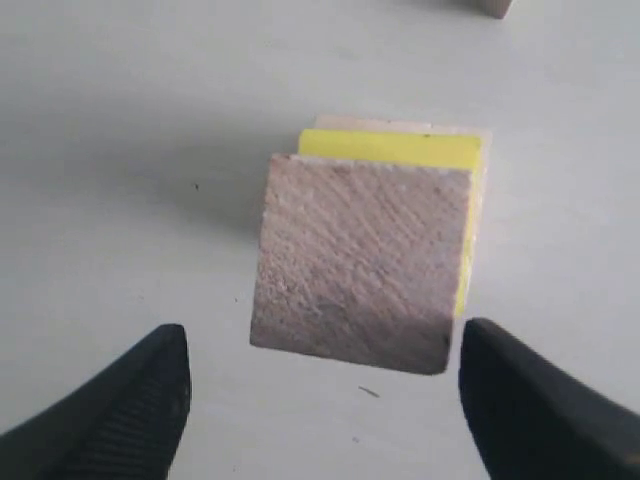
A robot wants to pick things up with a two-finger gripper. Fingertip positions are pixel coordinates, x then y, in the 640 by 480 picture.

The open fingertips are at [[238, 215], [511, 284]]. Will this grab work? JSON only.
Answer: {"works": true}

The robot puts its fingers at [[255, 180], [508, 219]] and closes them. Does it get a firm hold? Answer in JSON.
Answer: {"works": true}

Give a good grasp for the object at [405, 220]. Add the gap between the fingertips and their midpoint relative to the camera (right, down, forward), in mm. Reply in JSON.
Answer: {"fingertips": [[253, 233], [497, 266]], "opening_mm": 72, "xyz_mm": [15, 8, 145]}

